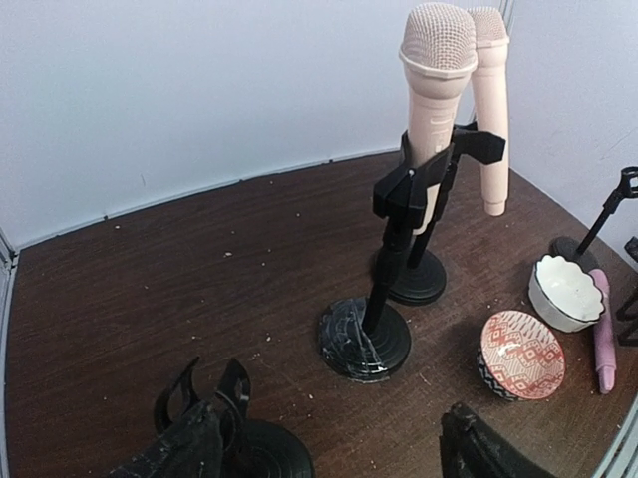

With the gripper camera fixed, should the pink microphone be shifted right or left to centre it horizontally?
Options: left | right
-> left
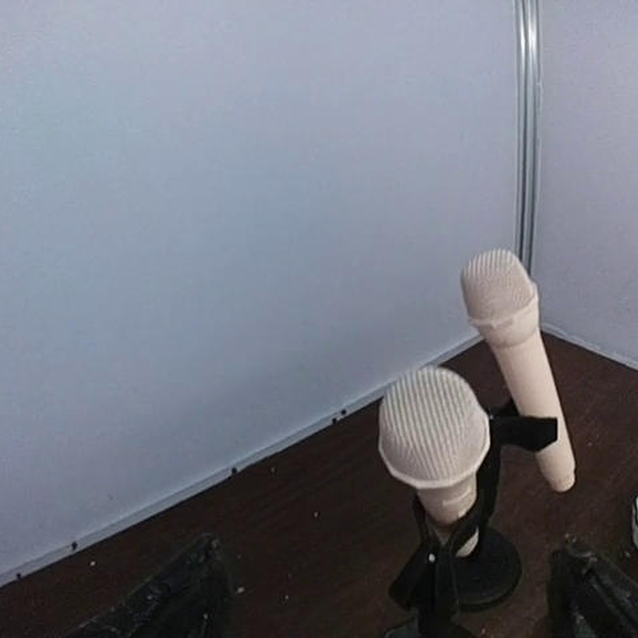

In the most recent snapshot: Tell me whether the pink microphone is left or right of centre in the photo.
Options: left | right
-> right
